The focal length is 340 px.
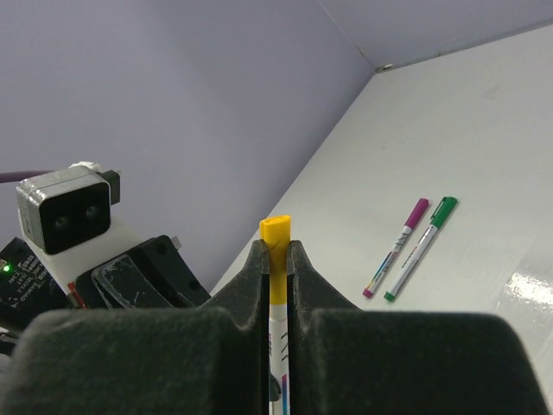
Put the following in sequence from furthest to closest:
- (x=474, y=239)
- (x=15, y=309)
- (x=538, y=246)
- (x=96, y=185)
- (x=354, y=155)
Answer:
(x=354, y=155) > (x=474, y=239) > (x=538, y=246) > (x=15, y=309) > (x=96, y=185)

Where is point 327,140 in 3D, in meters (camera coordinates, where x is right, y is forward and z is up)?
(0.104, 0.777, 0.163)

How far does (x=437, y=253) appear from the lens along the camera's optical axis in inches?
14.42

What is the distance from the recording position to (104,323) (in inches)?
1.35

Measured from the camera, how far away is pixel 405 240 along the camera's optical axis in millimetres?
412

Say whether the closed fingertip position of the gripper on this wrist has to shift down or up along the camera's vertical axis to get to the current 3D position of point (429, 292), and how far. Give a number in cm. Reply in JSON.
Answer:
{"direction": "down", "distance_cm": 6.7}

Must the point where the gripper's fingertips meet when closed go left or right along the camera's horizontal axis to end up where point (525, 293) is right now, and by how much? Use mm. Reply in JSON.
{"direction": "right", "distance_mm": 203}

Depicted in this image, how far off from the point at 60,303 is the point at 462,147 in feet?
1.516

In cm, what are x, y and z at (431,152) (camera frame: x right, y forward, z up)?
(21.1, 47.6, 8.4)

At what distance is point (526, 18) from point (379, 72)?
0.343 metres

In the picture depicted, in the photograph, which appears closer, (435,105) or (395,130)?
(435,105)

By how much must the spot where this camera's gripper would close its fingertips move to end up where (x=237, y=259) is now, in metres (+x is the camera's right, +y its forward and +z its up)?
(-0.102, 0.631, -0.094)

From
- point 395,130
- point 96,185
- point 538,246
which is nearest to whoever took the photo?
point 96,185

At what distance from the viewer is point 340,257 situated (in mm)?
487

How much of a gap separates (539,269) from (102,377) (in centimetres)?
34.3

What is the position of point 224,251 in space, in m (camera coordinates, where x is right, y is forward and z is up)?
(-0.134, 0.789, -0.091)

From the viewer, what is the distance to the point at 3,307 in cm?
22.2

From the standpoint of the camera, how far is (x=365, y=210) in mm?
512

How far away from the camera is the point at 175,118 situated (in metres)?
0.698

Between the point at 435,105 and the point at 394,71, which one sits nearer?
the point at 435,105

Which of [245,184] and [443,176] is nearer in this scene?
[443,176]

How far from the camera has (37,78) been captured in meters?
0.601

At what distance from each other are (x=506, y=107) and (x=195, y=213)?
59.2cm

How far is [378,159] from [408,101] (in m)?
0.136

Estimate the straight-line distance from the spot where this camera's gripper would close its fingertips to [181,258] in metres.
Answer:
0.100

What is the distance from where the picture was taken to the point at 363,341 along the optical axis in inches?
1.29

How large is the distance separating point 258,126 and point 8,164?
48.2 centimetres
